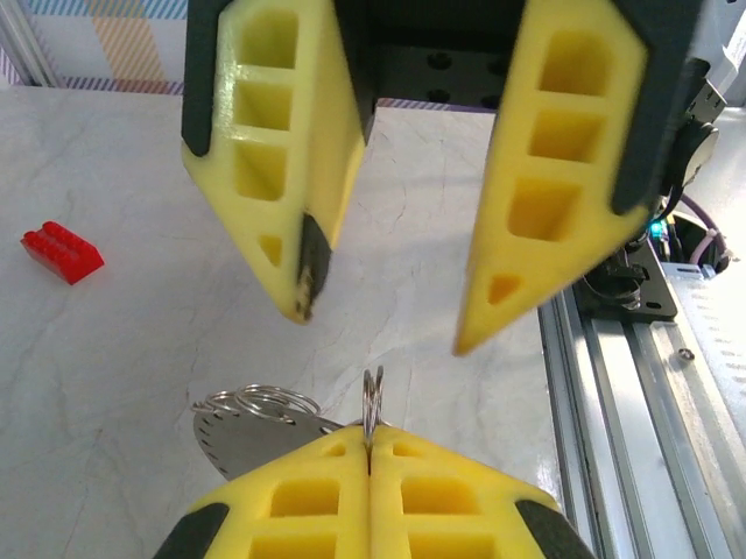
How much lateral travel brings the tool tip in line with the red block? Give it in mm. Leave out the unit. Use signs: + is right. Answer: -255
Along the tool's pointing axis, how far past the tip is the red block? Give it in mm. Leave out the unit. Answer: 279
